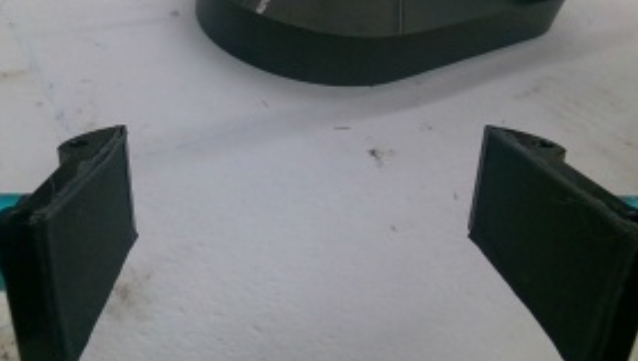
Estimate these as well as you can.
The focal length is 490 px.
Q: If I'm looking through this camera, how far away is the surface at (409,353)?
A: Roughly 0.161 m.
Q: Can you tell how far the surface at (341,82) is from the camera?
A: Roughly 0.262 m.
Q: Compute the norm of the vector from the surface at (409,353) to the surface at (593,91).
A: Roughly 0.235 m.
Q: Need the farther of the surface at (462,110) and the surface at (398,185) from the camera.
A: The surface at (462,110).
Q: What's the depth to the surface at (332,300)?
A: Roughly 0.168 m.
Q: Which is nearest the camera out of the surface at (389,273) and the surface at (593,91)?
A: The surface at (389,273).
